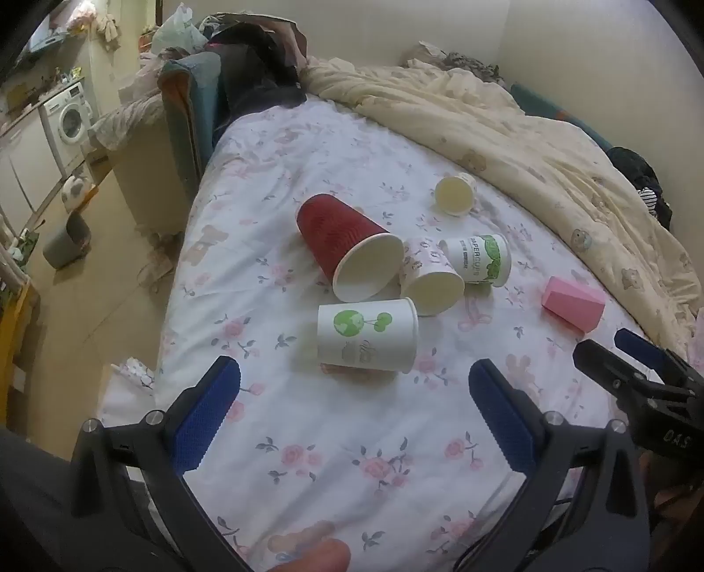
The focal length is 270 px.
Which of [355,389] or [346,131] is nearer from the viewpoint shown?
[355,389]

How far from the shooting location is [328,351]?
216 mm

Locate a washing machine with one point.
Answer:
(68, 119)

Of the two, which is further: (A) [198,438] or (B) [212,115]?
(B) [212,115]

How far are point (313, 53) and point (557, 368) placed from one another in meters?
1.468

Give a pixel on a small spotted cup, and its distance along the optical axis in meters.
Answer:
(458, 194), 0.414 meters

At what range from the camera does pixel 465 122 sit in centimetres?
53.3

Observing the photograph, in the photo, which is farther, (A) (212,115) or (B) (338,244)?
(A) (212,115)

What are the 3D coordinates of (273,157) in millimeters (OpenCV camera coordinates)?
(-148, -231, 447)

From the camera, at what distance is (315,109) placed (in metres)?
0.635

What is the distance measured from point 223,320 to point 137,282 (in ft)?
2.930

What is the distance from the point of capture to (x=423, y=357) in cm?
27.3

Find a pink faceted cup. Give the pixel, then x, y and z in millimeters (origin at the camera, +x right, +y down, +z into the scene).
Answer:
(572, 304), at (317, 31, 298)

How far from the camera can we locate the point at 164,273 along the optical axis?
2.672 feet

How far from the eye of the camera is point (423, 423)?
22.6cm

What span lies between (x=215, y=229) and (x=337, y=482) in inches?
12.27

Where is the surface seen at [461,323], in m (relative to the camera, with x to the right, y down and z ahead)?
(0.128, 0.048, 0.303)

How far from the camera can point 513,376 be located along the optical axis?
0.263m

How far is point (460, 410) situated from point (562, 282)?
24.7 centimetres

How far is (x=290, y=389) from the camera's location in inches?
8.77

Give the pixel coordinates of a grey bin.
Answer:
(66, 242)

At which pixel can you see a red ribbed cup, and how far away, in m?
(348, 247), 0.247 m

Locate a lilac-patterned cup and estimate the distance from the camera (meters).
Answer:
(429, 277), 0.261 meters
